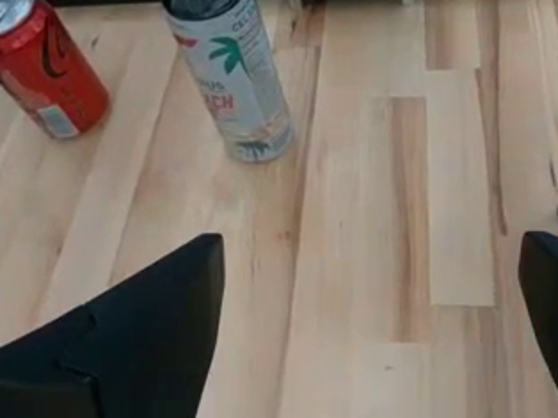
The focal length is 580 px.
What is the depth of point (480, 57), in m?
0.497
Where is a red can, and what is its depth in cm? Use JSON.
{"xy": [22, 45], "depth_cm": 42.2}
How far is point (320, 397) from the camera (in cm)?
35.8
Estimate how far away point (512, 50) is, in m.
0.498
